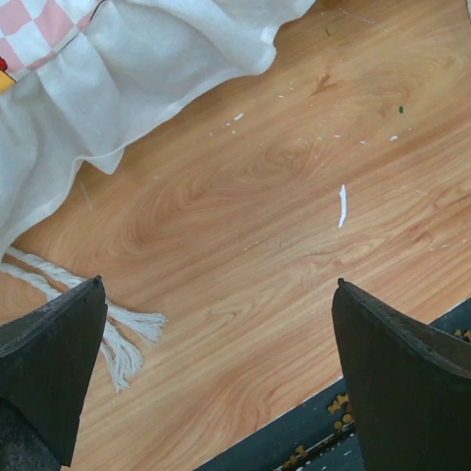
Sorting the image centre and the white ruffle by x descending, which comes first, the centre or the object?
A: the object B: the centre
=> B: the centre
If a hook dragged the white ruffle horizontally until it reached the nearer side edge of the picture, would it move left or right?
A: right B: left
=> B: left
